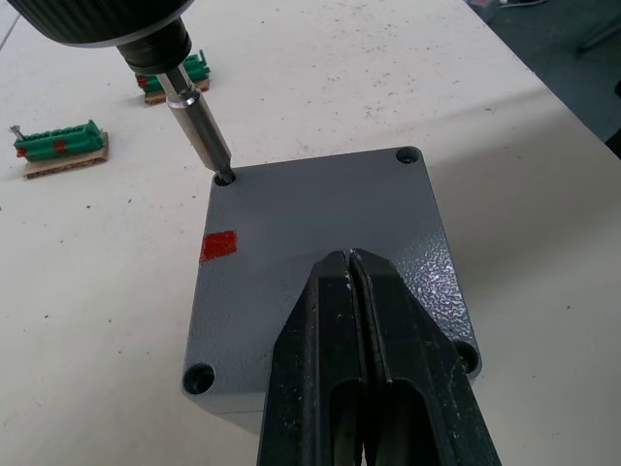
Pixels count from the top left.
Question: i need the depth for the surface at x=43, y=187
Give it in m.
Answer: About 0.230 meters.

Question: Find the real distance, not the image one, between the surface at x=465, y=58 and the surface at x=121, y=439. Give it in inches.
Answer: About 11.3 inches.

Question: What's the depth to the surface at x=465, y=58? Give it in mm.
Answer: About 256 millimeters.

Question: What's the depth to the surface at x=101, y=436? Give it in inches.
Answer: About 5.7 inches.

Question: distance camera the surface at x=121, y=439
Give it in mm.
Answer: About 142 millimeters.

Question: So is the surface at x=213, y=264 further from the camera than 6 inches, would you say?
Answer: No.

